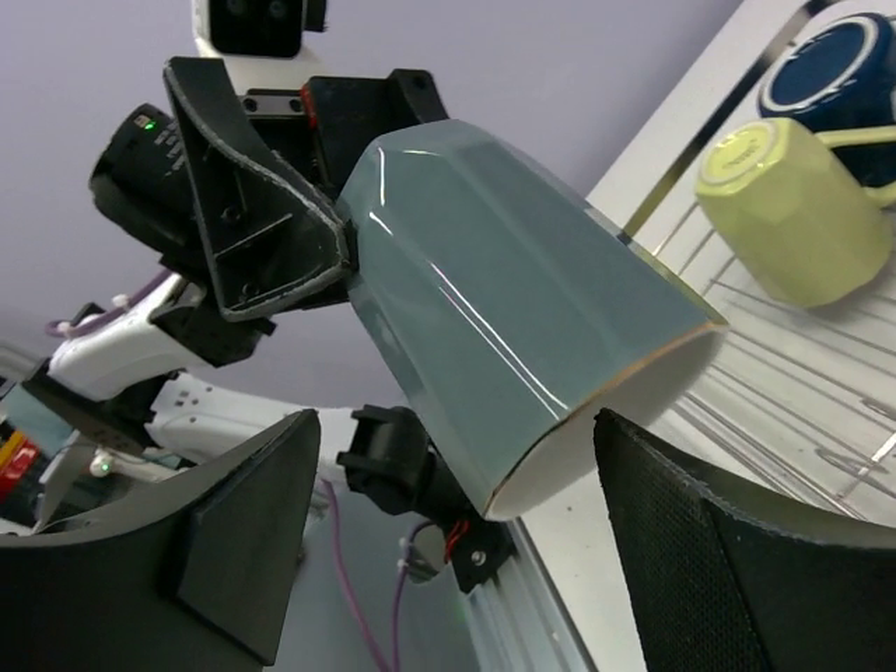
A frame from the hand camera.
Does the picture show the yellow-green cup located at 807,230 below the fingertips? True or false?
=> False.
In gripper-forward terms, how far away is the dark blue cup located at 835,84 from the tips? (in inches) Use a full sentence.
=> Only counting the approach direction, the dark blue cup located at 835,84 is forward of the fingertip plane by 10.1 inches.
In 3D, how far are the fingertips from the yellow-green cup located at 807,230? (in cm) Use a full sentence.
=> The gap from the gripper tips to the yellow-green cup located at 807,230 is around 28.1 centimeters.
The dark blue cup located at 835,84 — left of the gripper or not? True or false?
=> False
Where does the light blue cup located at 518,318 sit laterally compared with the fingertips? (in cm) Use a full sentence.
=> Seen from the wrist camera, the light blue cup located at 518,318 is offset from the fingertips by 1.4 centimeters right.
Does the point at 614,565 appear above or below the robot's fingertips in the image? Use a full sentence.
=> The point at 614,565 appears below the robot's fingertips in the image.
